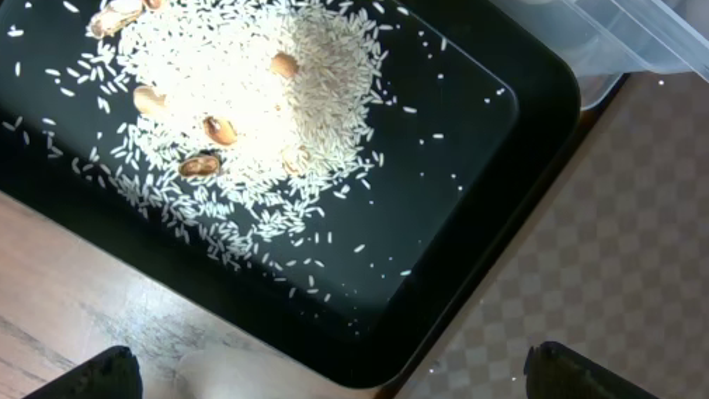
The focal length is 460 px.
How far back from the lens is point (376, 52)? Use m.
0.238 m

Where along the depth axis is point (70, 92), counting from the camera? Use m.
0.221 m

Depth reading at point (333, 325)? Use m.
0.258 m

